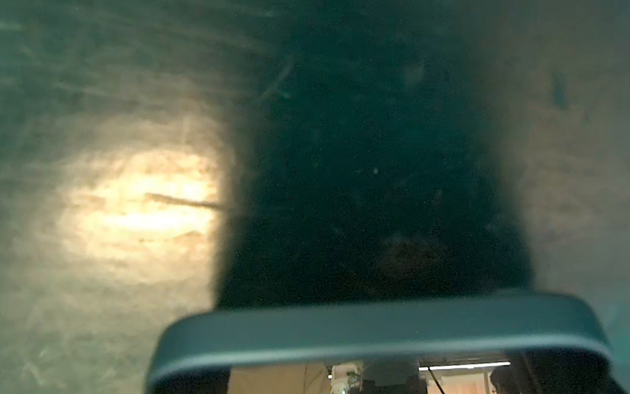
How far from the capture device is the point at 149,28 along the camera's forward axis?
0.213 feet

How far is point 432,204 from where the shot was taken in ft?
0.266

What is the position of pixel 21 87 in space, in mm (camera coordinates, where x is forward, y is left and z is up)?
(73, 49, 18)

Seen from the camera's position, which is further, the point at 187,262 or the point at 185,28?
the point at 187,262

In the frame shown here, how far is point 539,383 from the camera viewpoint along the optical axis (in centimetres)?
7.3

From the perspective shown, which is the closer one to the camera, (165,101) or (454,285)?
(165,101)

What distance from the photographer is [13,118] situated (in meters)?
0.077

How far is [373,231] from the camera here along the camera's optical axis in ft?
0.284

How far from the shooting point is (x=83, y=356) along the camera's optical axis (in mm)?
116

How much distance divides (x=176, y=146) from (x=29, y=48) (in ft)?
0.087

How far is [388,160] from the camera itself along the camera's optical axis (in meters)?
0.076

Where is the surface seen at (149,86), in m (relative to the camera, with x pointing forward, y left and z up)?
(0.071, 0.028, 0.018)

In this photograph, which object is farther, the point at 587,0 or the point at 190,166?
the point at 190,166

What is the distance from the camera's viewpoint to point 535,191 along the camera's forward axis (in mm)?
77

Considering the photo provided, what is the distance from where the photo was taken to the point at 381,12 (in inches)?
2.35

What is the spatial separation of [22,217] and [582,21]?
11.1 cm

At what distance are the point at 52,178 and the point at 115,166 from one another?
0.042ft

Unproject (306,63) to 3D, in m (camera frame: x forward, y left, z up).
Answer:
(0.066, 0.001, 0.022)

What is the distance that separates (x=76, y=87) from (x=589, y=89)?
90mm

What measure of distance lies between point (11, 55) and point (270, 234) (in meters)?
0.053

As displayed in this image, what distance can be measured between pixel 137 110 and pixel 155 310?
0.161 feet
